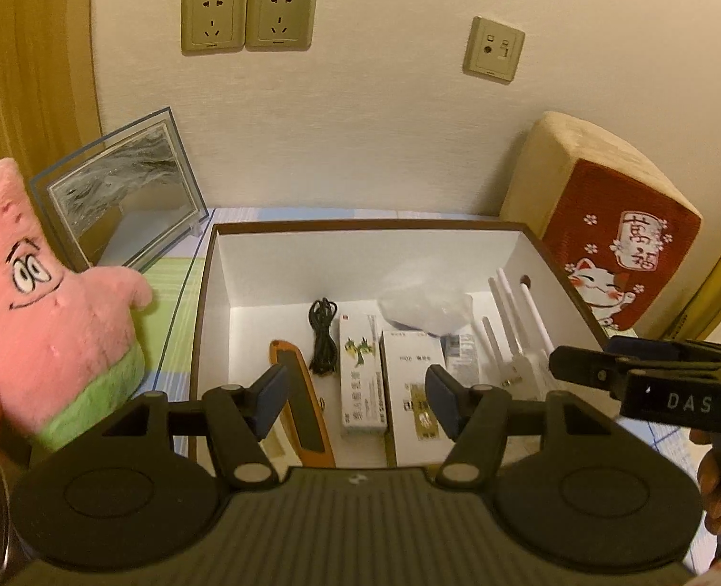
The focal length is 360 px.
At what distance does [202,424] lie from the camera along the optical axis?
86 millimetres

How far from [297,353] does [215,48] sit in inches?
15.03

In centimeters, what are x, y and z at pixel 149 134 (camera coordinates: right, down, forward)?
(-26.4, -19.8, 35.4)

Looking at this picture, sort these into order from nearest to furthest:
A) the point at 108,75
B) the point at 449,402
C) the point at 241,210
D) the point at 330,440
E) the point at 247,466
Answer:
the point at 247,466 < the point at 449,402 < the point at 330,440 < the point at 108,75 < the point at 241,210

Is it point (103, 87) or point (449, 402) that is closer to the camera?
point (449, 402)

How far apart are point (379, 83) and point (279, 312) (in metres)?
0.322

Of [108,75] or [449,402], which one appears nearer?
[449,402]

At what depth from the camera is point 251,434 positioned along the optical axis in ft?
0.246

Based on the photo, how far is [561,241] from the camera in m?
0.366

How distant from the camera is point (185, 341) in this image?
339 mm

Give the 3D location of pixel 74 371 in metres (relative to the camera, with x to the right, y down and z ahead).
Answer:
(-0.204, 0.058, 0.187)

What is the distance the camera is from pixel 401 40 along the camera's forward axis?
1.218 ft

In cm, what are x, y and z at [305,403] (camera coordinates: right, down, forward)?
(-4.8, 9.6, 29.7)

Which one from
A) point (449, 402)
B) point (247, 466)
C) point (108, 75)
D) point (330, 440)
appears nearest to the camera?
point (247, 466)

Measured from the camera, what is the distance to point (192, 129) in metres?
0.410

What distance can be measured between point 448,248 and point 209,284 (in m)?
0.246

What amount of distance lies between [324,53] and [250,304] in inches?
12.80

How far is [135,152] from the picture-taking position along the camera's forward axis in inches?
13.44

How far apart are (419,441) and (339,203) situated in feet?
1.268

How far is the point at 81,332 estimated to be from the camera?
19.8cm

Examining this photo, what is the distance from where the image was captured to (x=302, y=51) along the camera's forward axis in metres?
0.366

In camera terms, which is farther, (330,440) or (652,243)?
(652,243)

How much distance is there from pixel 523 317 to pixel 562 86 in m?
0.399
